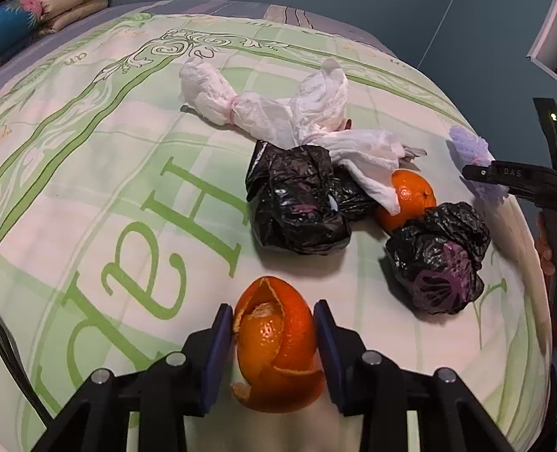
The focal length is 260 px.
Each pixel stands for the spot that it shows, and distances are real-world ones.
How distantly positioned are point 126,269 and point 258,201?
82mm

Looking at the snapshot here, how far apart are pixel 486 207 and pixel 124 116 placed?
0.405 metres

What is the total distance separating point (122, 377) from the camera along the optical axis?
2.51 inches

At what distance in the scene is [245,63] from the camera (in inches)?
12.21

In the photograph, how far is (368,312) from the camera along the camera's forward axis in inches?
5.37

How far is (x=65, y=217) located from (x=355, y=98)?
0.352 metres

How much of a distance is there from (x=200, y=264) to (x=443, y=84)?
4.910 feet

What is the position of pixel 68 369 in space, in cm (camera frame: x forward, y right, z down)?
(7.9, -10.2, 6.7)

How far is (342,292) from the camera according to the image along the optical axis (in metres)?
0.142

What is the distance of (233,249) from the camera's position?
14.7 centimetres

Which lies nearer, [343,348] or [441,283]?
[343,348]

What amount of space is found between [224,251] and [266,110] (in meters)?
0.124

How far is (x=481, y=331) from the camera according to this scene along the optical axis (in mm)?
139

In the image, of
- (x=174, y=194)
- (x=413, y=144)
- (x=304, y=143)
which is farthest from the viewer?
(x=413, y=144)

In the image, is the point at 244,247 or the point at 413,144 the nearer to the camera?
the point at 244,247

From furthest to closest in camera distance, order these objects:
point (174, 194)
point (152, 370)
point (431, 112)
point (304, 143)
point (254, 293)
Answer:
1. point (431, 112)
2. point (304, 143)
3. point (174, 194)
4. point (254, 293)
5. point (152, 370)

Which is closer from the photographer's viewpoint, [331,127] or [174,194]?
[174,194]

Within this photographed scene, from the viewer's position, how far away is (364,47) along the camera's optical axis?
50.8 cm

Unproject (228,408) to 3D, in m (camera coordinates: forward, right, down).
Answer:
(0.095, -0.023, 0.083)

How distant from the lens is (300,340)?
0.098 m

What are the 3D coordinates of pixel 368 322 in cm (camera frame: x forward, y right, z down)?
(13.2, 5.2, 5.4)

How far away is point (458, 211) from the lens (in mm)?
131

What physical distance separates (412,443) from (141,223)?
20.8 cm
